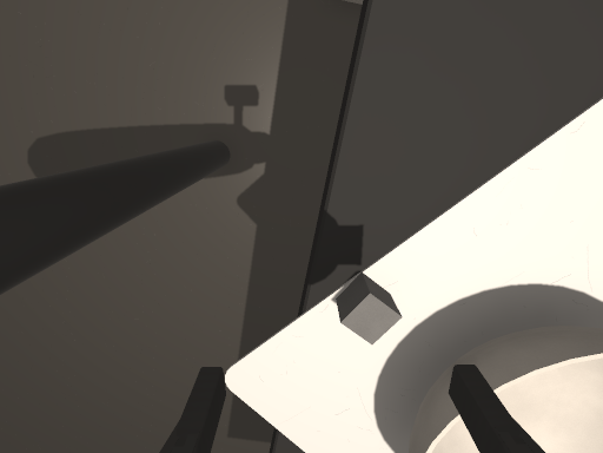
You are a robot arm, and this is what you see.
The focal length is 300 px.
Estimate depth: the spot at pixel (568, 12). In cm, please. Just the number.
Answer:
15.7
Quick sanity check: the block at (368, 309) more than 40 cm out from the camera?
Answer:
No
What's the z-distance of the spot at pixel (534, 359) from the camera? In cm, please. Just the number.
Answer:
15.4
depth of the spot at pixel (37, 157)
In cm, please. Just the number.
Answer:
100.6
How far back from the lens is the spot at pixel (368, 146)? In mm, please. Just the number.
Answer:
179
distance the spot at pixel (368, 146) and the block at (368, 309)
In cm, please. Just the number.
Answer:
9.7
